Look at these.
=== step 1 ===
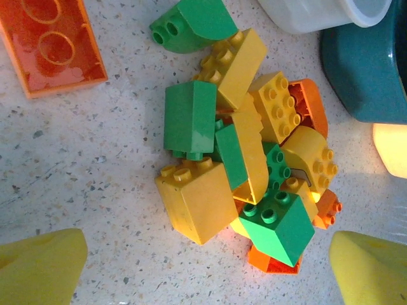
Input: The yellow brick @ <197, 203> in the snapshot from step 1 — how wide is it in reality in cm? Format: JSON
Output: {"answer_cm": 4}
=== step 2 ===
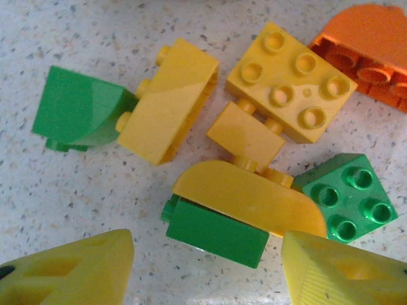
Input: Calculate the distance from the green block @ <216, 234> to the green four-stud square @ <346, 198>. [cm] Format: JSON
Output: {"answer_cm": 6}
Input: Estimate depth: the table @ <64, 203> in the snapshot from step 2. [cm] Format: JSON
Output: {"answer_cm": 13}
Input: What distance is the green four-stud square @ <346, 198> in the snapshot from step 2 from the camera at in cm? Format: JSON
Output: {"answer_cm": 10}
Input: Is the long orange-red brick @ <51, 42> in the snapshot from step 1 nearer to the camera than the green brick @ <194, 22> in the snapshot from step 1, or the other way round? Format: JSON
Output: {"answer": "long orange-red brick"}
